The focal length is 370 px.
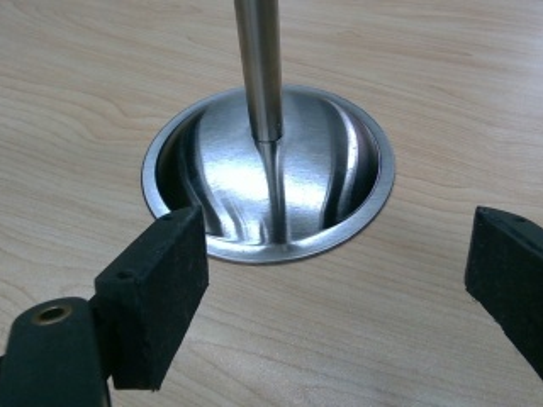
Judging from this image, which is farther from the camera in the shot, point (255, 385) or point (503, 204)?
point (503, 204)

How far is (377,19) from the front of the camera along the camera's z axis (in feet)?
1.082

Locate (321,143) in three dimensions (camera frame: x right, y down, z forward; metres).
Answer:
(0.030, -0.035, 0.214)

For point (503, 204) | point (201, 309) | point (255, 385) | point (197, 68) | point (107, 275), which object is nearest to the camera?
point (107, 275)

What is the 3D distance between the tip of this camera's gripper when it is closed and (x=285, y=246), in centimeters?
6.9

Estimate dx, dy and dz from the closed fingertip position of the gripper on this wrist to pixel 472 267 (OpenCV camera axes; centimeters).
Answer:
(3.2, 1.0, -2.1)

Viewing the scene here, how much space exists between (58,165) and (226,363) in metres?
0.161

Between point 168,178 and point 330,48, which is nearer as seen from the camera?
point 168,178

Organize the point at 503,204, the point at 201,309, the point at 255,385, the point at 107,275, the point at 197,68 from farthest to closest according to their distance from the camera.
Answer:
1. the point at 197,68
2. the point at 503,204
3. the point at 201,309
4. the point at 255,385
5. the point at 107,275

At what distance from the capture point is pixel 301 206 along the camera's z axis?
19.0 cm

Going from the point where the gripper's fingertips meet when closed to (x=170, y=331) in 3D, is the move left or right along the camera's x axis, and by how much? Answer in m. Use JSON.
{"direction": "left", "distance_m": 0.040}

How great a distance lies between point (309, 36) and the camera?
12.38 inches

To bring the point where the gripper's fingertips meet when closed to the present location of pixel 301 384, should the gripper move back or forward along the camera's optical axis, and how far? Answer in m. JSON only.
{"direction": "forward", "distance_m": 0.031}

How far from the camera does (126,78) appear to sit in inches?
11.32

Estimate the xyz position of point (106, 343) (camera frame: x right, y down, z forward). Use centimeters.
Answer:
(-2.9, 2.5, 6.7)

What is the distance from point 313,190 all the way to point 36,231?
0.472ft

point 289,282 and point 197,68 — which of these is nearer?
point 289,282

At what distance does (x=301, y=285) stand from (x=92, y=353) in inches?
4.79

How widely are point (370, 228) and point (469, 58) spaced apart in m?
0.192

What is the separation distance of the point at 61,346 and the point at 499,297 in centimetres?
8.7

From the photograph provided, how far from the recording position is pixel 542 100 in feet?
0.791

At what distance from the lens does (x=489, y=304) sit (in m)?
0.085

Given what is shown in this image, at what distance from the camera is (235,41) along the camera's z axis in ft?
1.034

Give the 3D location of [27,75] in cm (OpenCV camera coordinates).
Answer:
(-18.5, -9.8, 29.8)

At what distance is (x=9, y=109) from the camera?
0.891ft

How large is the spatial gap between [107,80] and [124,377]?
0.878 feet

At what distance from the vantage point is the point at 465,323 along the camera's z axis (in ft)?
0.494
